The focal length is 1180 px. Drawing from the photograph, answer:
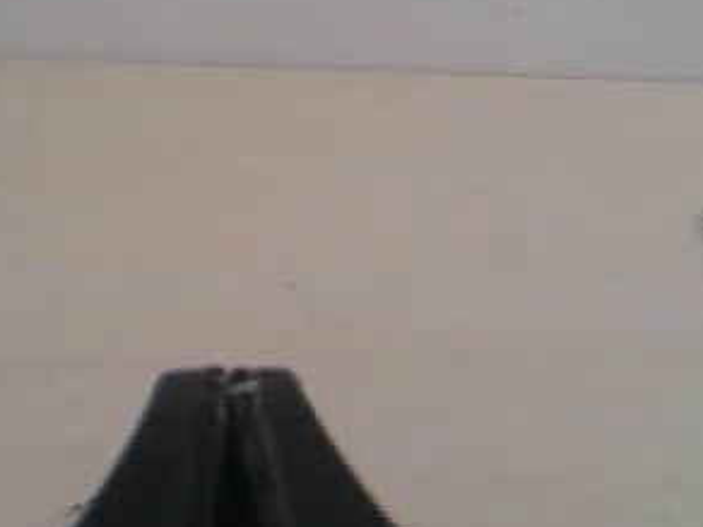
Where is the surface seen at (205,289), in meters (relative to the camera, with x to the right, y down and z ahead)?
(-0.061, 0.011, 0.501)

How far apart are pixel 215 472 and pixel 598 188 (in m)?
0.55

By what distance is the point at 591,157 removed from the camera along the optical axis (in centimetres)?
65.2

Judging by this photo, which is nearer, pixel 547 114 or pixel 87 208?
pixel 87 208

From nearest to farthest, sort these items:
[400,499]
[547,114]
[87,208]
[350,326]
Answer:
1. [400,499]
2. [350,326]
3. [87,208]
4. [547,114]

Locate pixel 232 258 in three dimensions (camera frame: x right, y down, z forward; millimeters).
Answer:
(-52, -2, 523)

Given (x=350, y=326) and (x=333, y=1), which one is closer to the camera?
(x=350, y=326)

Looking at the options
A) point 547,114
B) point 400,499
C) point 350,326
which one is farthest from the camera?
point 547,114

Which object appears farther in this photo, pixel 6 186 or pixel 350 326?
pixel 6 186

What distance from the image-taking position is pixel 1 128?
1.964 ft

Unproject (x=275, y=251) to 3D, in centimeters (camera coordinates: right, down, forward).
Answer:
(-3.4, -0.5, 53.3)

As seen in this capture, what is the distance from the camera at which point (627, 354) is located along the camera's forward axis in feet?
1.65

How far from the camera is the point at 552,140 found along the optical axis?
0.66 meters

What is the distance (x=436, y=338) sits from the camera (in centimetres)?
49.4

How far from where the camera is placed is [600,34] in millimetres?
733

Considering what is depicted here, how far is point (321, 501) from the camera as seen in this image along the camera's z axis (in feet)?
0.30

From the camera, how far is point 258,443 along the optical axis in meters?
0.10

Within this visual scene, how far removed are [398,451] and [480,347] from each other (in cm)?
7.5

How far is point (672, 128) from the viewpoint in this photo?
0.69 metres

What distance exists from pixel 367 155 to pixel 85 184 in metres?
0.15

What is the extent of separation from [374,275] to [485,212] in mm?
86

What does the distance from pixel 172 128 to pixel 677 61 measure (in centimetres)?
32.6

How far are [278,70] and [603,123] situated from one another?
0.19 metres
